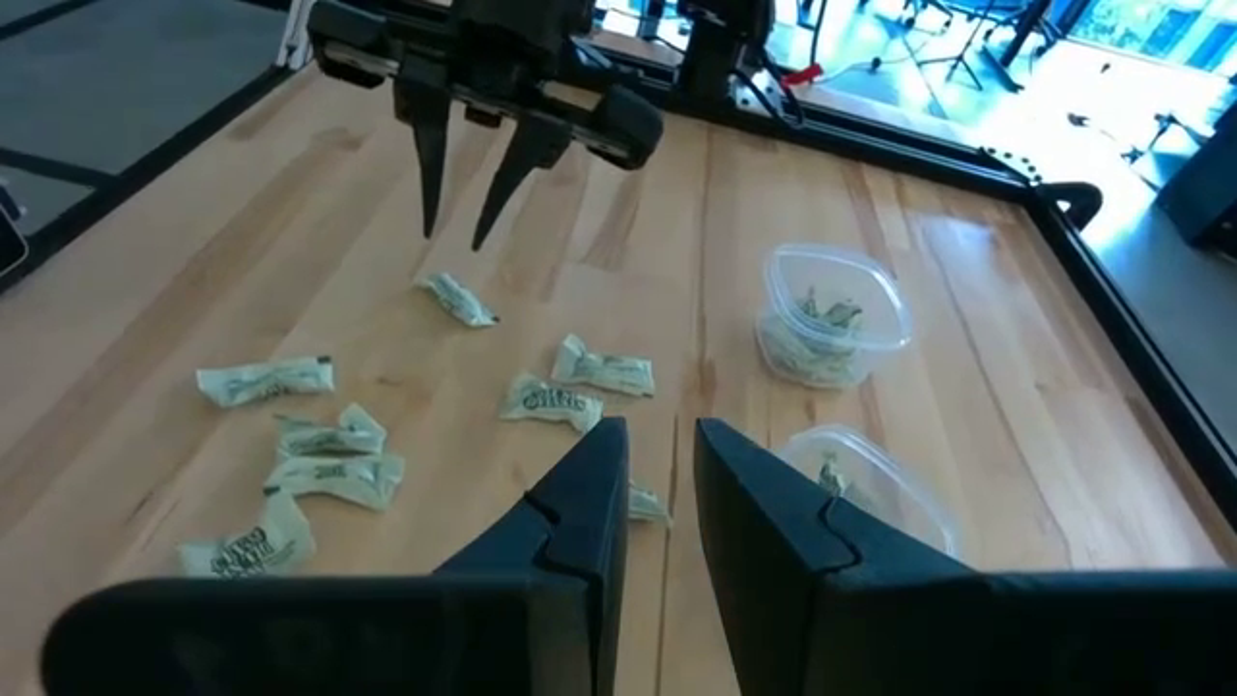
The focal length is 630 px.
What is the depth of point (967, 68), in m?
3.634
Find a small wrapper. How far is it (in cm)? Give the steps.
Location: (615, 374)
Opposite edges: (556, 356), (652, 373)
Size in the image = √((652 − 556)² + (373 − 356)²) = 97 px
True size ≈ 5.6 cm
Distance = focal length × true size ÷ size in the image = 630 × 5.6 ÷ 97 = 36.4 cm
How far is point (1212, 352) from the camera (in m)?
2.144
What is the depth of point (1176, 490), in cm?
40.3
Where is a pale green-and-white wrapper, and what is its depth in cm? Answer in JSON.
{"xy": [238, 385], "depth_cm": 30.5}
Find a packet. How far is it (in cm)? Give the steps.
Location: (544, 403)
Opposite edges: (507, 395), (601, 411)
Size in the image = √((601 − 507)² + (411 − 395)²) = 95 px
True size ≈ 5.1 cm
Distance = focal length × true size ÷ size in the image = 630 × 5.1 ÷ 95 = 33.8 cm
